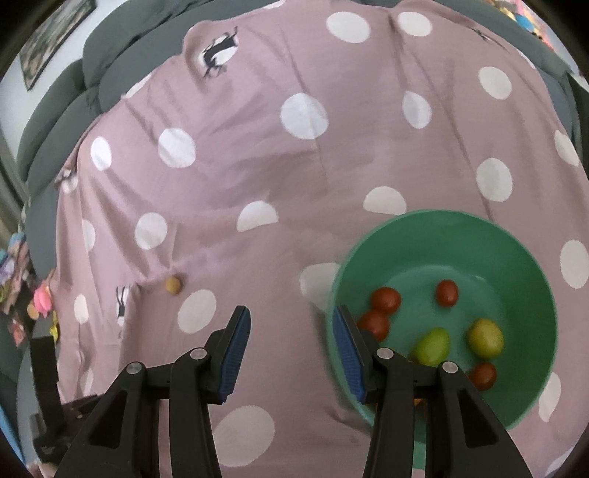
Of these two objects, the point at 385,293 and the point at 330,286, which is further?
the point at 330,286

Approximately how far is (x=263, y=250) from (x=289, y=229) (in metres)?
0.045

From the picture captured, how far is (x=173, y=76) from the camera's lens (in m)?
0.243

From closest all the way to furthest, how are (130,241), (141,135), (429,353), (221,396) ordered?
(221,396), (429,353), (141,135), (130,241)

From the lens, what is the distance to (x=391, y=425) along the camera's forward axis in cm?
4.4

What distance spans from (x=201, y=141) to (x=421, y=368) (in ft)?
1.176

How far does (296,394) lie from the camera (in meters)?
0.176

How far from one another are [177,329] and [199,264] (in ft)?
0.344

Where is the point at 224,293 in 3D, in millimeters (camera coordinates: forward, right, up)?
(300, -95, -57)

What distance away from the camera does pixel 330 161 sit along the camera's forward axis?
328mm

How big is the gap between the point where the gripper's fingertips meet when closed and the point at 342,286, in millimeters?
57

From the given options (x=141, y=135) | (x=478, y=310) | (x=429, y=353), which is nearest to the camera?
(x=429, y=353)

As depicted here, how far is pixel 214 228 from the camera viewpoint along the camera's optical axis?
0.367 metres

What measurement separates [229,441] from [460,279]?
30.0 centimetres

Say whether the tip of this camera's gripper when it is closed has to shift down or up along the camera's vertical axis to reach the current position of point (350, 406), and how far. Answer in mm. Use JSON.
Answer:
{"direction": "down", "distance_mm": 80}

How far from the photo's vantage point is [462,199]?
0.899 feet

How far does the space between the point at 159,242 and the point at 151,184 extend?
10.6 centimetres

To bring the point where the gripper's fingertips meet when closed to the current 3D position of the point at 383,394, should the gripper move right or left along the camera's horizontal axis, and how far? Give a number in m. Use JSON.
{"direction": "right", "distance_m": 0.028}

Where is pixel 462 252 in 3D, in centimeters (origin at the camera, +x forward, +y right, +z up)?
(19.7, 18.3, -0.1)

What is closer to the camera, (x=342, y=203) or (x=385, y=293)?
(x=385, y=293)

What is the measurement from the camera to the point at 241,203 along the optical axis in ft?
1.203

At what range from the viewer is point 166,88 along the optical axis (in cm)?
25.0

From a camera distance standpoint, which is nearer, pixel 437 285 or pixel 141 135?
pixel 437 285

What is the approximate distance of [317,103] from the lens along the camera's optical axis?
10.68 inches

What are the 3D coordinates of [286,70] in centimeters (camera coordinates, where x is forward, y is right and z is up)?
(24.2, -1.0, 25.3)

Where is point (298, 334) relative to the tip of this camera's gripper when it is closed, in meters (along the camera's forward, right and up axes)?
(0.078, 0.004, -0.043)

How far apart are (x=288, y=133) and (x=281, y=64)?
109 millimetres
